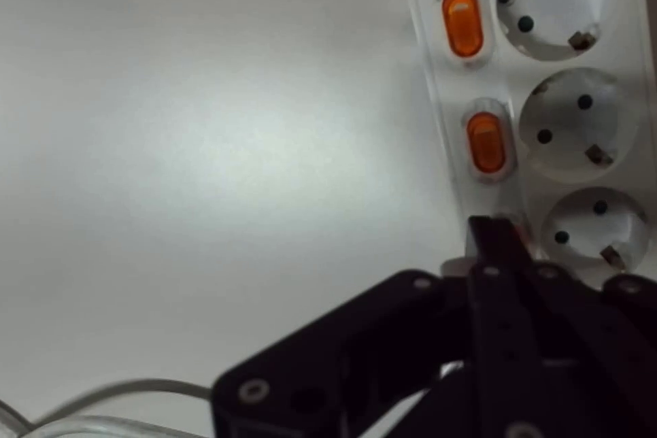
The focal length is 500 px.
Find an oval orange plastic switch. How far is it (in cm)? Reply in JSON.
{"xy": [462, 15], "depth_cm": 16.7}
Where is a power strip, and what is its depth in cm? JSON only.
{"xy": [531, 15], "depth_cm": 18.0}
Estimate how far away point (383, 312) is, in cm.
10.8
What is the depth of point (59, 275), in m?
0.259
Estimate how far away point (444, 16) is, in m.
0.169
